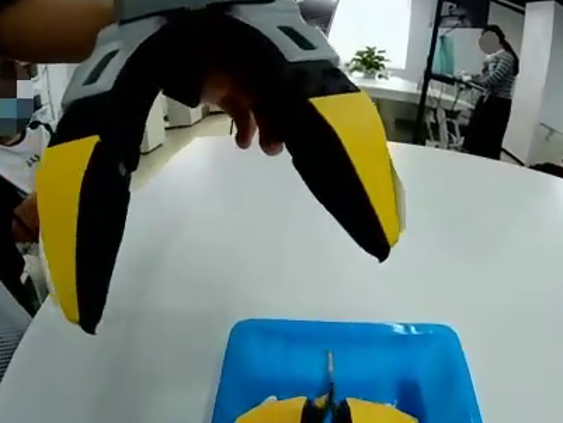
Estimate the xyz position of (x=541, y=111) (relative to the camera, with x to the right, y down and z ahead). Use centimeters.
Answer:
(305.5, -145.7, 247.4)

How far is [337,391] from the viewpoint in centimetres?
15.3

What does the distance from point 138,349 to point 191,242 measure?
0.440ft

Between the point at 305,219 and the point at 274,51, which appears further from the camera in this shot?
the point at 305,219

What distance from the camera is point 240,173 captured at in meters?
0.457

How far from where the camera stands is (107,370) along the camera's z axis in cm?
17.0

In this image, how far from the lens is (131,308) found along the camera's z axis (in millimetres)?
225

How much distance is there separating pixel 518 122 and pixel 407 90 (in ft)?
8.028

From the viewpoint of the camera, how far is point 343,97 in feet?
0.276

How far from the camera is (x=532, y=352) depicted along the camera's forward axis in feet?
0.508

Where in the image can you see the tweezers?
(330, 381)

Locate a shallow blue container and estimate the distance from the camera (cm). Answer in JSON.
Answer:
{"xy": [246, 345], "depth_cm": 14.0}

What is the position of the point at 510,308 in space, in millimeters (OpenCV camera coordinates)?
(206, 80, 199)

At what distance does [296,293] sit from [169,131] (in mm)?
4213

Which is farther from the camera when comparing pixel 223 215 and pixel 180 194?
pixel 180 194

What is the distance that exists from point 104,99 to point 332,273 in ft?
0.729

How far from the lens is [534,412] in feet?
0.364

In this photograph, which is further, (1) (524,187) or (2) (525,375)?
(1) (524,187)

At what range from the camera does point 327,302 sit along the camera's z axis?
8.82 inches
